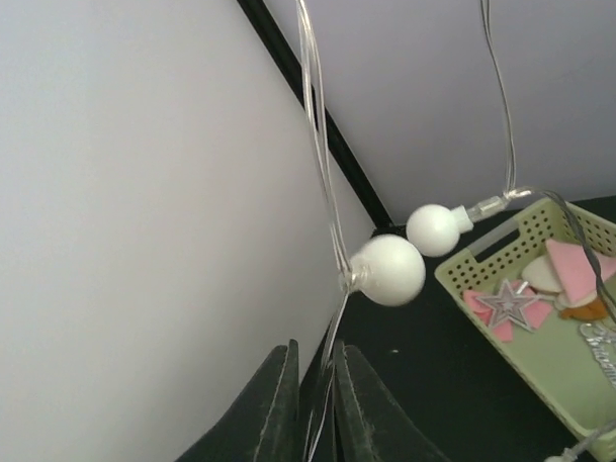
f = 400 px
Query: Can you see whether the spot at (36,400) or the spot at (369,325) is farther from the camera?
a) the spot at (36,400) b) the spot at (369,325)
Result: b)
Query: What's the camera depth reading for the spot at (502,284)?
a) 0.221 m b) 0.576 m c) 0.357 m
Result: b)
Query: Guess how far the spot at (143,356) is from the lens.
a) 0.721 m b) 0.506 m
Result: b)
